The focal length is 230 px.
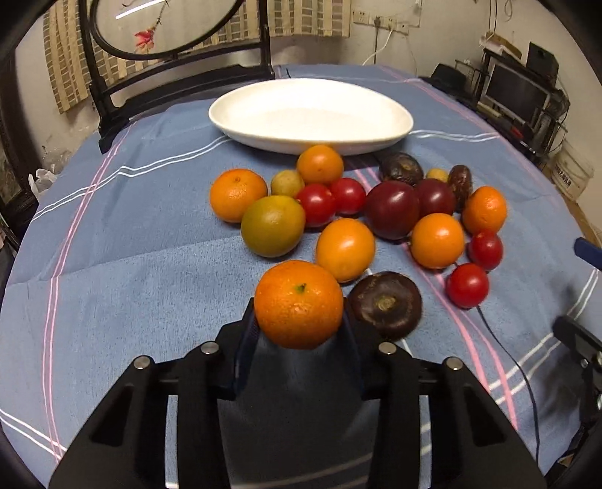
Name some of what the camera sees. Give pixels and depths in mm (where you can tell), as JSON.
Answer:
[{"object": "orange", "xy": [299, 305], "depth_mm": 94}, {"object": "thin black cable", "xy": [516, 363]}, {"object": "white oval plate", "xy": [309, 113], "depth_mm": 280}]

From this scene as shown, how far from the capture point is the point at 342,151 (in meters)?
0.19

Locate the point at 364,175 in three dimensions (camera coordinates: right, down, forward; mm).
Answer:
(62, -67, 202)

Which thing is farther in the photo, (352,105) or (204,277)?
(352,105)

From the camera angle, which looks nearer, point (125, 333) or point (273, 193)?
point (125, 333)

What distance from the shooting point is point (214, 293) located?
0.444ft

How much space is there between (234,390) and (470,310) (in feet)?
0.50

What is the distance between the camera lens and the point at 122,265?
0.14 m

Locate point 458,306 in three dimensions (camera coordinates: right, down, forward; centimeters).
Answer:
(10.5, 3.8, 12.0)

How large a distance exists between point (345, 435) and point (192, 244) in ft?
0.52

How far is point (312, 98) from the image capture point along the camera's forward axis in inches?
12.26

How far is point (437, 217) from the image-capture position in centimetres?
12.9

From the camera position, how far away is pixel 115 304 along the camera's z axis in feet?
0.41

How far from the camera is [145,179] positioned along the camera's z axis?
0.690 feet

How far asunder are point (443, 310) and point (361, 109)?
300mm

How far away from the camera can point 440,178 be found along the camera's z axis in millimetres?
172

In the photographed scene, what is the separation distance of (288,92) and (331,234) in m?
0.31

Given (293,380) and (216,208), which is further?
(216,208)
